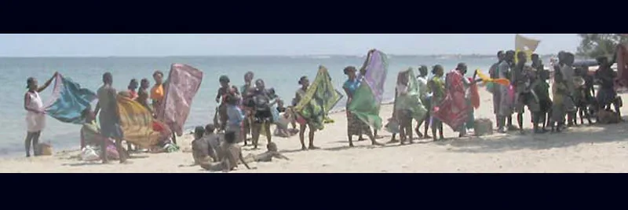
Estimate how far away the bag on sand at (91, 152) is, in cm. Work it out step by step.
Edges: (80, 154), (99, 154)
Real span: about 28.1 cm
Span in pixels = 99 - 80 = 19 px
Focal length: about 810 px
Depth = focal length * real span / span in pixels = 810 * 28.1 / 19 = 1197.9 cm
